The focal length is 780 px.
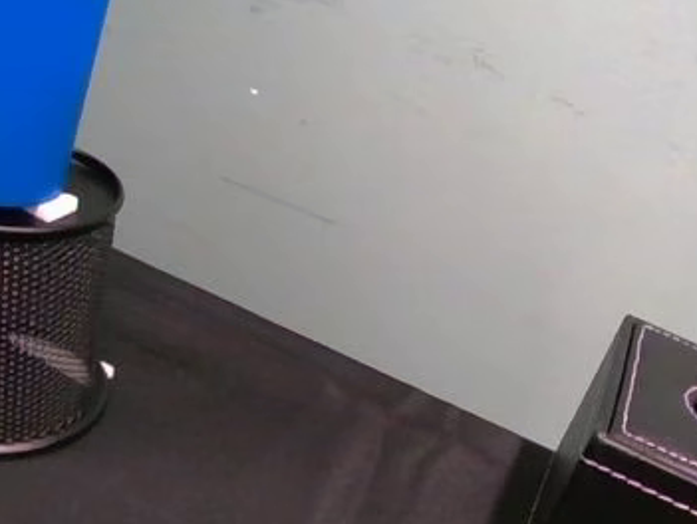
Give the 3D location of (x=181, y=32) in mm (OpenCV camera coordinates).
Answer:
(-152, -209, 748)

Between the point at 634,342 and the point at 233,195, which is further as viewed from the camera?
the point at 233,195

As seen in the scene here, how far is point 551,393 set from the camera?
72.8 centimetres

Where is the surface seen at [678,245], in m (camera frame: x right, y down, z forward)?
(0.277, -0.014, 0.649)

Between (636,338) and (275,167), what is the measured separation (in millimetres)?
474

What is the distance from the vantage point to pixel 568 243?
680 millimetres

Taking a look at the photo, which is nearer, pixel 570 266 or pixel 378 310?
pixel 570 266

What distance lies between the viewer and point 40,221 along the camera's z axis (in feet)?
0.86

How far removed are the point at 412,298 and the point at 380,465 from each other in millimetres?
397

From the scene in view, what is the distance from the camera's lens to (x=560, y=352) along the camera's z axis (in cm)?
71.2

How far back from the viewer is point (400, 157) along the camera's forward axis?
0.71 m

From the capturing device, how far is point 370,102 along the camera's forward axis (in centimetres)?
70.6

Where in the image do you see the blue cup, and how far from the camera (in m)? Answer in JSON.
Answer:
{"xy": [6, 44], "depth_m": 0.232}

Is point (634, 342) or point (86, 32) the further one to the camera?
point (634, 342)

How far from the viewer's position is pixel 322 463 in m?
0.35

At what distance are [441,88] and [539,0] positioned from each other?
0.10 meters

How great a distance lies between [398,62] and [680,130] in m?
0.24

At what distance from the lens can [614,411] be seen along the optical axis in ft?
0.90
